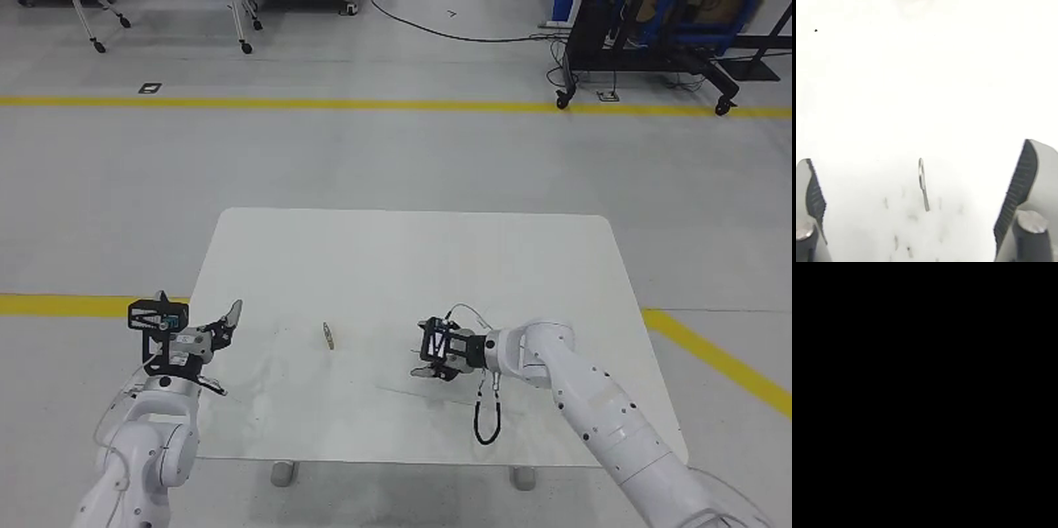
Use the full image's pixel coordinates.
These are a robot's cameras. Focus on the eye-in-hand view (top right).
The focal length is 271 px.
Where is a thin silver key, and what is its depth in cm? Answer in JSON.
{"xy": [923, 189], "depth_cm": 17.3}
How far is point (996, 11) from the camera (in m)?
0.226
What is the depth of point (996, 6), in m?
0.228
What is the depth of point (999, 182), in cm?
18.0
